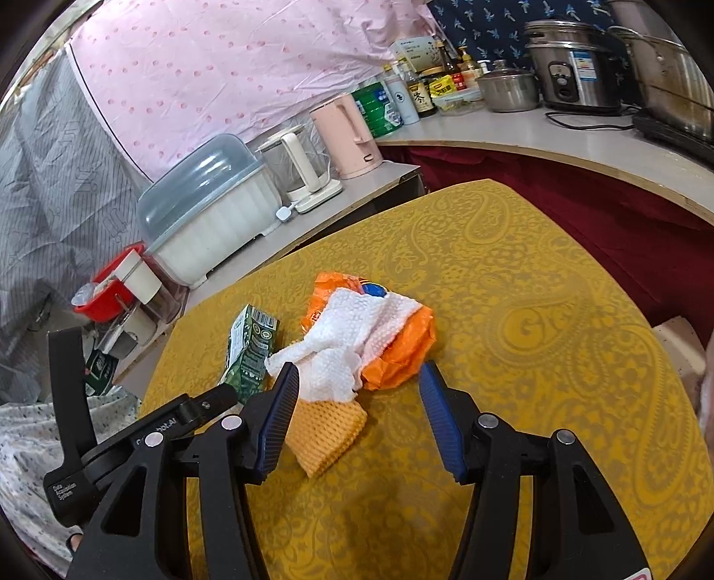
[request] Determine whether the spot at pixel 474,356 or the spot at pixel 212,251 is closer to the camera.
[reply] spot at pixel 474,356
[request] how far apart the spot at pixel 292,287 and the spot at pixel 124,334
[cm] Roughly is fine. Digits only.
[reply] 62
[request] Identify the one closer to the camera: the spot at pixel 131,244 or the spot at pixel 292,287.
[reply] spot at pixel 292,287
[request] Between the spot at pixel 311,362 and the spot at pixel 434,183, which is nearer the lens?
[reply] spot at pixel 311,362
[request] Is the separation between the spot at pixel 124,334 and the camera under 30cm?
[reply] nope
